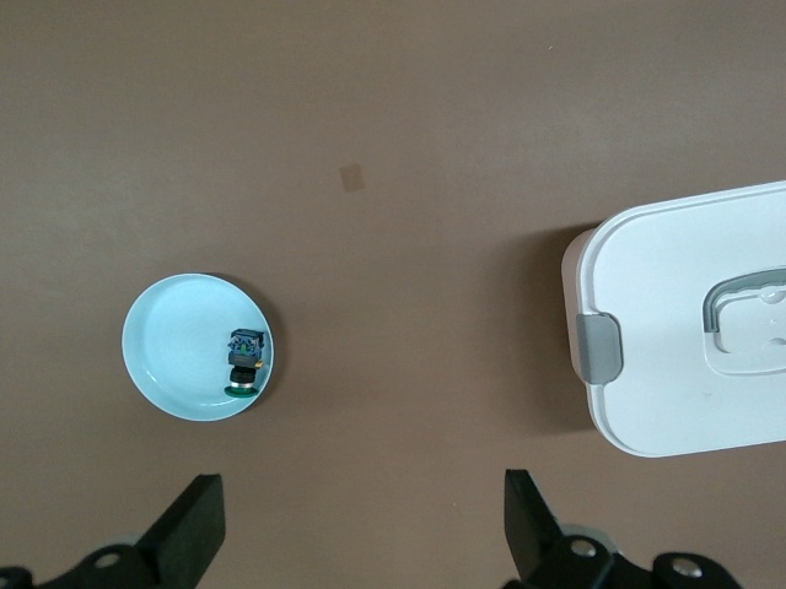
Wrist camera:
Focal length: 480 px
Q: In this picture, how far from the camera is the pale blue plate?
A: That's 58 cm.
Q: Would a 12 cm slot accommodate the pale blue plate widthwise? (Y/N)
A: N
